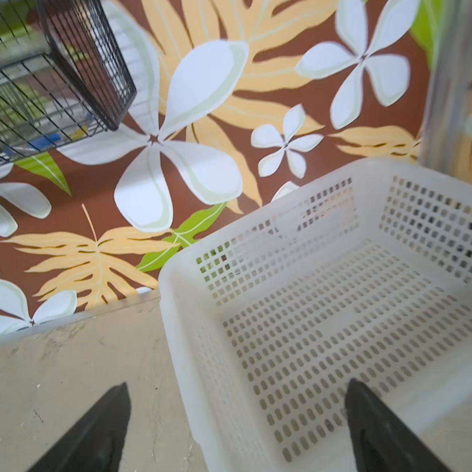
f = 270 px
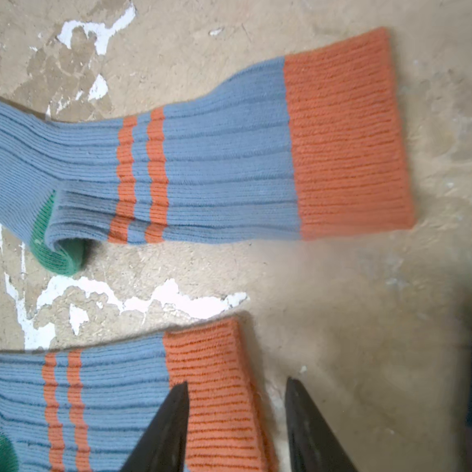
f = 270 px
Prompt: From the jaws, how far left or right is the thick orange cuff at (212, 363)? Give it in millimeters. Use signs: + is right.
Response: -10

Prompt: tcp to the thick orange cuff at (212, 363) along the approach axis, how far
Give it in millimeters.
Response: 25

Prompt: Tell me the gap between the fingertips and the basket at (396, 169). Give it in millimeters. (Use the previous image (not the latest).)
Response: 388

